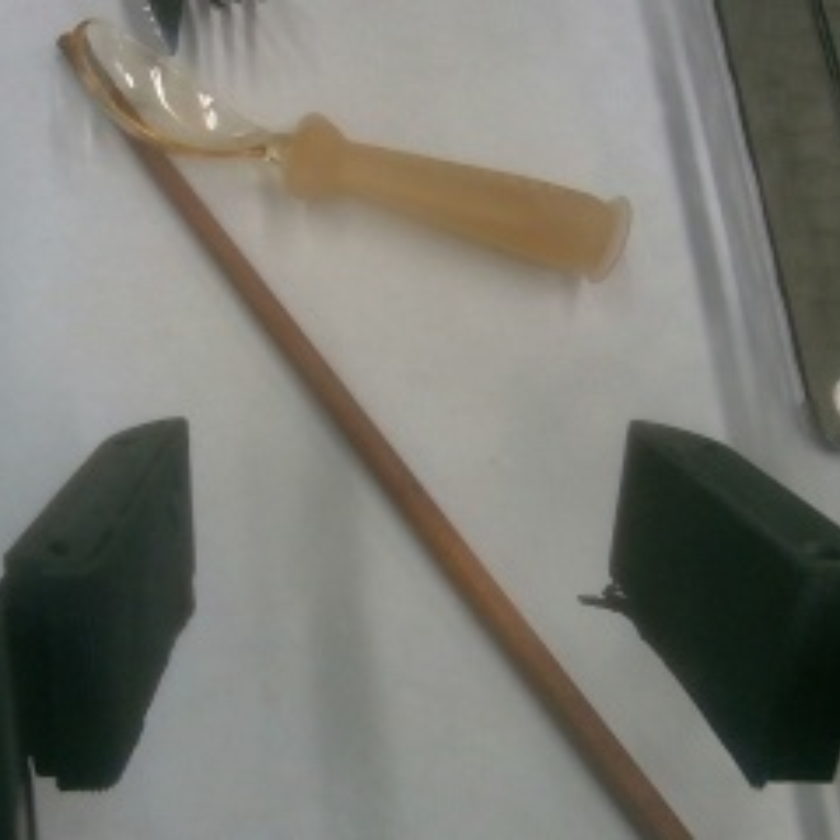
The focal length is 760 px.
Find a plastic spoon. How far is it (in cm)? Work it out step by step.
Pixel: (540, 218)
Endpoints: (74, 65), (617, 252)
Span in pixels = √((617 − 74)² + (252 − 65)²) = 574 px
True span ≈ 13.5 cm
Depth = focal length × true span / span in pixels = 760 × 13.5 / 574 = 17.9 cm
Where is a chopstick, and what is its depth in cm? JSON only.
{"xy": [642, 803], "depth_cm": 16.6}
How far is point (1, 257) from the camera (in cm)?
16.2
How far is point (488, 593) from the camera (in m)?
0.168
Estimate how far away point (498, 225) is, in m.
0.182
